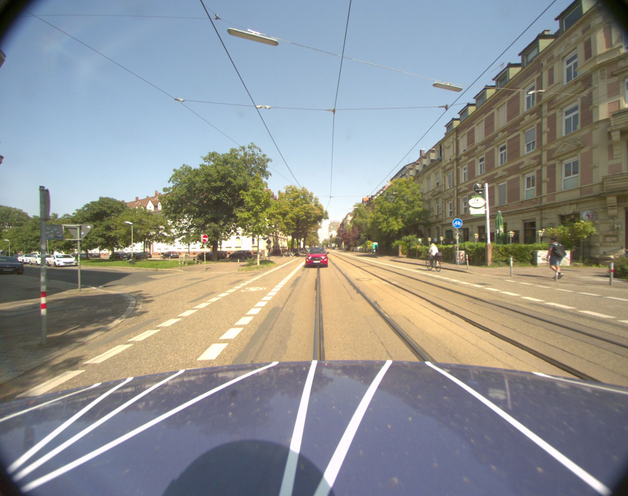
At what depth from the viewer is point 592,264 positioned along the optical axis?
13.5 metres

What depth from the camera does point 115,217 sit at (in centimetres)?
3026

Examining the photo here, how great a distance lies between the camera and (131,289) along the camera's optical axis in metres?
10.7

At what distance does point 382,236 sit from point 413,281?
26.2 metres

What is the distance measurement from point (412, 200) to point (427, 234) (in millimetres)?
7505

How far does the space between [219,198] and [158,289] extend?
13.9 metres

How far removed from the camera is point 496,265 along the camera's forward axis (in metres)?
14.2

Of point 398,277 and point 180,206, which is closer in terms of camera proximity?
point 398,277

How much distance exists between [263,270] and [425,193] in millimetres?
29746

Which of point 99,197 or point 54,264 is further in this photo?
point 99,197

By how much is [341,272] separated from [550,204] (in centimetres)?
1604

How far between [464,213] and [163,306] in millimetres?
29431

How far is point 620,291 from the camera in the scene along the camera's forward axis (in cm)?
776

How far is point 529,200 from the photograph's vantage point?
17627mm

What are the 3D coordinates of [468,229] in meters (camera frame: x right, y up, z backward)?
(18.21, 2.49, -26.14)

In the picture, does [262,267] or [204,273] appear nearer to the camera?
[204,273]

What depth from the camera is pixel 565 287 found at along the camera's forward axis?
8.72 m

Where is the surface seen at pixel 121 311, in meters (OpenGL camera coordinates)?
(-5.88, -1.86, -6.68)

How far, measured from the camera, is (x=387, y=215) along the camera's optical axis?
31.5m

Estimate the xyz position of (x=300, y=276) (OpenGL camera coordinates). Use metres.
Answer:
(-0.88, -1.50, -12.86)

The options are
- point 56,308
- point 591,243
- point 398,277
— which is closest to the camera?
point 56,308

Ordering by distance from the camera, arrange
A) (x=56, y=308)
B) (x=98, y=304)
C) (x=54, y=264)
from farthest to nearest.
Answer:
(x=54, y=264) → (x=98, y=304) → (x=56, y=308)

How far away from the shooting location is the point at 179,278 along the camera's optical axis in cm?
1350
